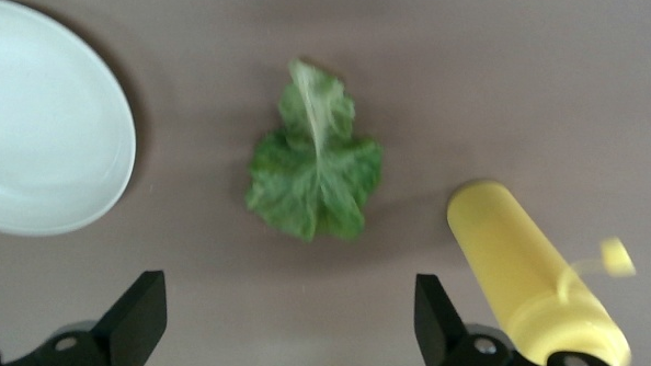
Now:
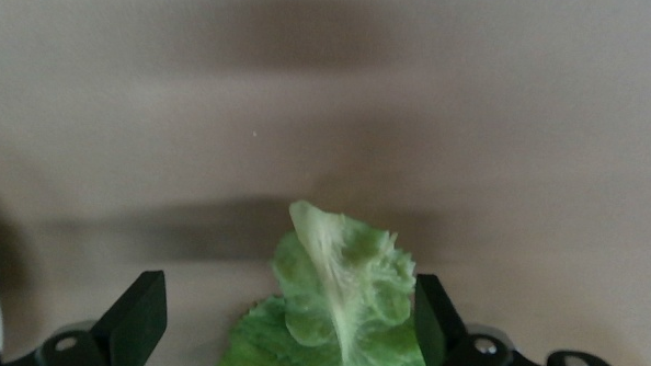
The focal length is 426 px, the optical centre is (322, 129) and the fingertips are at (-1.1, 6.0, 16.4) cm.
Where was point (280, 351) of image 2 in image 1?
[282, 157]
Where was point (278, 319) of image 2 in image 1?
[282, 141]
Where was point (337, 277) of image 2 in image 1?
[312, 102]
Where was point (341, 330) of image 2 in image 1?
[315, 135]
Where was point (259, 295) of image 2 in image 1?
[271, 127]
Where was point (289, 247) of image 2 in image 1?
[288, 93]
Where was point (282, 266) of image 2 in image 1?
[284, 104]
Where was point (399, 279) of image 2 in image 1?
[346, 111]
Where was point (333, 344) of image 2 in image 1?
[311, 148]
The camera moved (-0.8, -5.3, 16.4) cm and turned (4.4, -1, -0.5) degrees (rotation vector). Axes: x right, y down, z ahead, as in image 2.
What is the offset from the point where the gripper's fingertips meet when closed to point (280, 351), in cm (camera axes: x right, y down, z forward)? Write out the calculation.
In image 1: (282, 157)
Lens distortion: small
With the camera's turn undone = (282, 157) rotated by (-4.4, 1, 0.5) degrees = (289, 190)
Parallax in y = 190 - 351 = -161 px
Pixels from centre = 190 - 129 = 61 px
Depth = (focal length × move down - pixels from centre × move ahead) / parallax = (426 × (-5.3) - 61 × 16.4) / (-161) = (-2257.8 - 1000.4) / (-161) = -3258.2 / (-161) = 20.2 cm
Right of the camera = (x - centre x) × depth / focal length = (280 - 322) × 20.2 / 426 = -2.0 cm
Down from the camera = (y - centre y) × depth / focal length = (351 - 129) × 20.2 / 426 = 10.5 cm
Offset = (right, down, depth) - fingertips = (-2.0, 10.5, 20.2) - (-1.1, 6.0, 16.4) = (-0.9, 4.5, 3.8) cm
Between the fingers? no
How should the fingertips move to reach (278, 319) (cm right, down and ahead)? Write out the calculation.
In image 1: (282, 141)
Lens distortion: small
With the camera's turn undone = (282, 141) rotated by (-4.4, 1, 0.5) degrees = (289, 174)
Parallax in y = 174 - 319 = -145 px
Pixels from centre = 174 - 129 = 45 px
Depth = (focal length × move down - pixels from centre × move ahead) / parallax = (426 × (-5.3) - 45 × 16.4) / (-145) = (-2257.8 - 738) / (-145) = -2995.8 / (-145) = 20.7 cm
Right of the camera = (x - centre x) × depth / focal length = (278 - 322) × 20.7 / 426 = -2.1 cm
Down from the camera = (y - centre y) × depth / focal length = (319 - 129) × 20.7 / 426 = 9.2 cm
Offset = (right, down, depth) - fingertips = (-2.1, 9.2, 20.7) - (-1.1, 6.0, 16.4) = (-1.0, 3.2, 4.3) cm
Between the fingers? no
